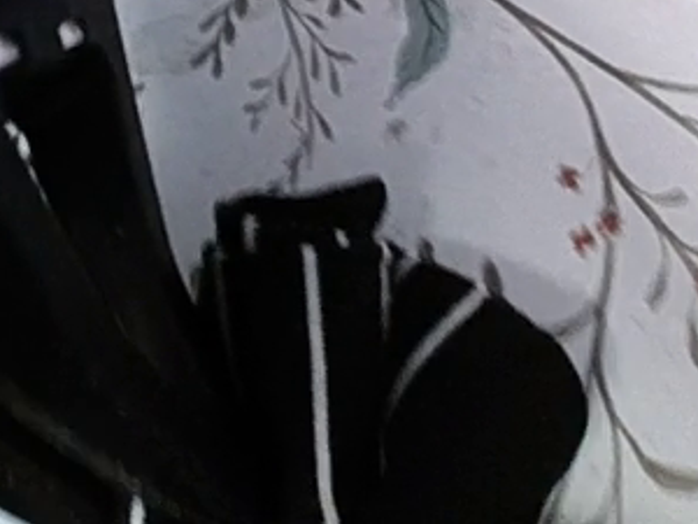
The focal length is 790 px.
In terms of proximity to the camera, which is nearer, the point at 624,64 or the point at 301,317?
the point at 301,317

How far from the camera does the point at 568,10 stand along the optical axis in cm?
13.0

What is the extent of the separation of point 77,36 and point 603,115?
8.1 centimetres

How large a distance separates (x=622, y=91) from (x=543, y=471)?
2.47 inches

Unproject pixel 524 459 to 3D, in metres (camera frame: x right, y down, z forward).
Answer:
(0.022, 0.024, 0.095)

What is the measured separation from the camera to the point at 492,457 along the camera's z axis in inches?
3.75

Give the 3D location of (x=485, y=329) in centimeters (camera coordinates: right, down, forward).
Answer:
(1.7, 0.9, 10.0)

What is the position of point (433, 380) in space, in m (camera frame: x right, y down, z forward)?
(0.011, 0.015, 0.099)

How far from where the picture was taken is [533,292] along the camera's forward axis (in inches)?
4.61

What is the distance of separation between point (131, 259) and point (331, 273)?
26mm

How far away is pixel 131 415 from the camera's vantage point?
0.249 ft

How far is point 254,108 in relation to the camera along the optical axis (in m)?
0.142

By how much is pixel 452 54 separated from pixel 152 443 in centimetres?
8.6

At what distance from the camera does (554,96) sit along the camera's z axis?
0.414ft

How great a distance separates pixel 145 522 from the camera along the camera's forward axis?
0.277 ft

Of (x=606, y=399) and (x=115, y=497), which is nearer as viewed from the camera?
(x=115, y=497)

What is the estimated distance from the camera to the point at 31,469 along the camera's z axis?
0.080 m

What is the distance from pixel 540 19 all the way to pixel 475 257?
4.4 cm

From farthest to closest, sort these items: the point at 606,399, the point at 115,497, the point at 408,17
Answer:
the point at 408,17
the point at 606,399
the point at 115,497

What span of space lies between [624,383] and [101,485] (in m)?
0.072

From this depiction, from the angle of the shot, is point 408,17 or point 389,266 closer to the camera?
point 389,266

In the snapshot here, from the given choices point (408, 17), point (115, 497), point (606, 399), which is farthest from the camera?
point (408, 17)

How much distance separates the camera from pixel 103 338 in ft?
0.241
